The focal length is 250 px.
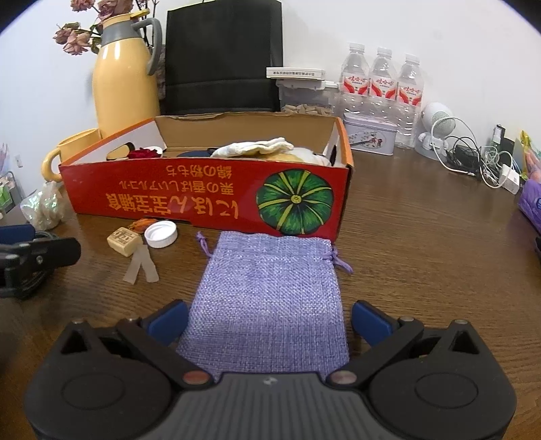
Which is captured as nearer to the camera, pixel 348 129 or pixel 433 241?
pixel 433 241

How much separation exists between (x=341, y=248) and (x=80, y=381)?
19.9cm

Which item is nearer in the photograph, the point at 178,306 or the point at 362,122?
the point at 178,306

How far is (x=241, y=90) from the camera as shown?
0.435 meters

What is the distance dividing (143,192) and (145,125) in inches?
9.44

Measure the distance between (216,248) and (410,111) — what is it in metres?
0.509

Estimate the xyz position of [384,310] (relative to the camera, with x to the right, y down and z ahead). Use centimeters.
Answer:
(7.8, 4.6, 15.6)

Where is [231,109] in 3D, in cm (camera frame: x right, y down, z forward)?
(-8.1, -27.8, 46.3)

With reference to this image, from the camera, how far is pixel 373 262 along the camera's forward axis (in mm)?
193

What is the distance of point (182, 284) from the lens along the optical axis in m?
0.173

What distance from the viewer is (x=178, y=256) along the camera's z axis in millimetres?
196

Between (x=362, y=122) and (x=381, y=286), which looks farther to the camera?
(x=362, y=122)

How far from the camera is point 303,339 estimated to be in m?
0.136

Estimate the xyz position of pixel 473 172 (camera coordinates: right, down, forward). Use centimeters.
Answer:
(44.3, -15.5, 40.0)

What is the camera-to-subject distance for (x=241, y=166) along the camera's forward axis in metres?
0.178

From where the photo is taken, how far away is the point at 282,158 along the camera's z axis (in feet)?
0.676

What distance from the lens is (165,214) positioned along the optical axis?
0.225 meters

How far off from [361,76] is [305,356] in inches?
20.75

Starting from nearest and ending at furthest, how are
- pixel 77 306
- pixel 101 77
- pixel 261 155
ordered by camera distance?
pixel 77 306, pixel 261 155, pixel 101 77

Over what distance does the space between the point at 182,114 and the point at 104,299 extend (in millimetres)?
479

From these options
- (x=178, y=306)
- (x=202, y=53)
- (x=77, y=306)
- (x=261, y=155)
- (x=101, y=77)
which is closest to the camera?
(x=178, y=306)

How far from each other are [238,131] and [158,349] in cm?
38.1

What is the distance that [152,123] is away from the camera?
14.93 inches
